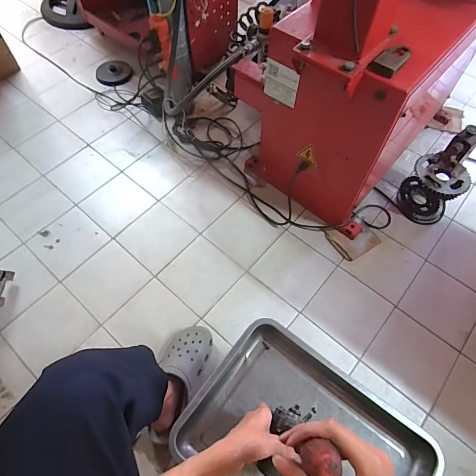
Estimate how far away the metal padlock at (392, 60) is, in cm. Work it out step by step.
Opposite edges: (376, 74), (405, 46)
Physical size ≈ 8.4 cm
Size in the image = √((405 - 376)² + (74 - 46)²) = 40 px
Focal length ≈ 340 px
Distance = focal length · physical size / size in the image = 340 · 8.4 / 40 = 71.4 cm
